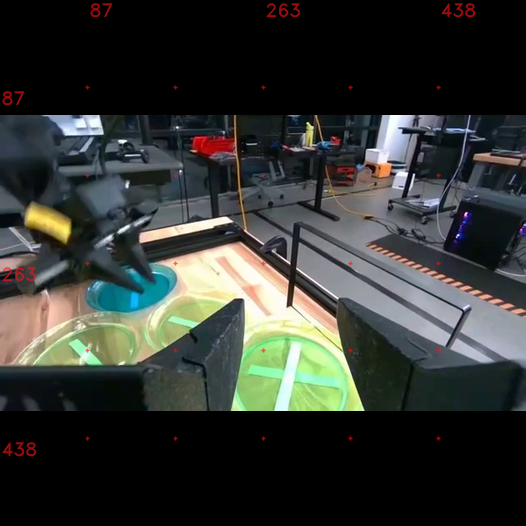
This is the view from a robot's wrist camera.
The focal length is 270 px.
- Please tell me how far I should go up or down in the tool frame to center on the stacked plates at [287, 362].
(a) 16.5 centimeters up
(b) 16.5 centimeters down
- b
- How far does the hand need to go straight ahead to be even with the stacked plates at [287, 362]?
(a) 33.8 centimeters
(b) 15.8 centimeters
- b
